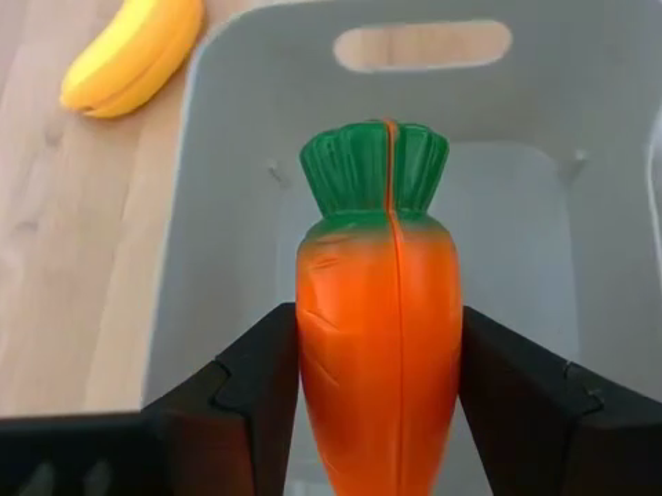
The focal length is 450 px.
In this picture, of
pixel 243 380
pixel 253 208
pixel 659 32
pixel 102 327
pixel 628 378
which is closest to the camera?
pixel 243 380

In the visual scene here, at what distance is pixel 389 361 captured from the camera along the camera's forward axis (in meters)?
0.084

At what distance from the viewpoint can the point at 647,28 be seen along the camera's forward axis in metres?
0.114

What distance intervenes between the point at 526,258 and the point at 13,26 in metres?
0.307

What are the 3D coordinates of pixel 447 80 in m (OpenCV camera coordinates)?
(0.041, -0.058, 0.154)

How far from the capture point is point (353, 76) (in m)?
0.156

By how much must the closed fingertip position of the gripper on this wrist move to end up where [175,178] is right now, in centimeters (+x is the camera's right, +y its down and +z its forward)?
(-5.4, -3.8, 1.0)

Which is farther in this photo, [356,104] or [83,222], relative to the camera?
[83,222]

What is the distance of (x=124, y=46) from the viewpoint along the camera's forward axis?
0.210 m

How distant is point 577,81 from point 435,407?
0.117m

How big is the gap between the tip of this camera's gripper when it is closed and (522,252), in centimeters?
9.2

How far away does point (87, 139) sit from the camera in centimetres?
23.3

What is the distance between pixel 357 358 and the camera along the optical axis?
85mm

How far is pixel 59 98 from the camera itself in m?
0.243

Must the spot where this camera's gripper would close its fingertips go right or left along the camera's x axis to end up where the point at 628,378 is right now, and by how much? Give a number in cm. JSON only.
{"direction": "right", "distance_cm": 7.9}

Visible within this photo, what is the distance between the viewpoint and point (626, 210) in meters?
0.142

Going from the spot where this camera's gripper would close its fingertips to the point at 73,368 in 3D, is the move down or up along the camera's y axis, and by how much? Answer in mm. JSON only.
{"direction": "down", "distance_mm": 34}

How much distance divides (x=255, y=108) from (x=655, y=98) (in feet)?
0.404

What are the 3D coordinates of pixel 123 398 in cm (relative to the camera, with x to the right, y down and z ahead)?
(-8.9, 6.5, 19.2)

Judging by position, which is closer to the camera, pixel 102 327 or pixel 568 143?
pixel 568 143

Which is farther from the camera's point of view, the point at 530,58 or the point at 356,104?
the point at 356,104

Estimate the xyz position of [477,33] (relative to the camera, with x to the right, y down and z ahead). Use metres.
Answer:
(0.068, -0.099, 0.203)

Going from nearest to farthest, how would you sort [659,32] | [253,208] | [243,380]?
1. [243,380]
2. [659,32]
3. [253,208]

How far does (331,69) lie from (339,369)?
107mm

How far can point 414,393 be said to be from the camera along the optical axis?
0.085m

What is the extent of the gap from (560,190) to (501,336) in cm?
11.6

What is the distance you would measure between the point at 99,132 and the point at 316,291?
19.5 centimetres
